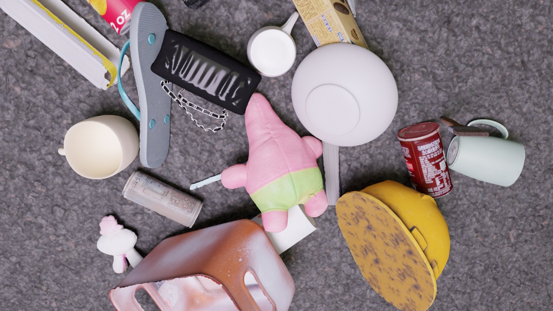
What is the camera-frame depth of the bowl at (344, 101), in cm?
63.1
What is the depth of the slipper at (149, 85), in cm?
65.0
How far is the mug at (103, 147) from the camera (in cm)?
65.9
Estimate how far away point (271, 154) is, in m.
0.62
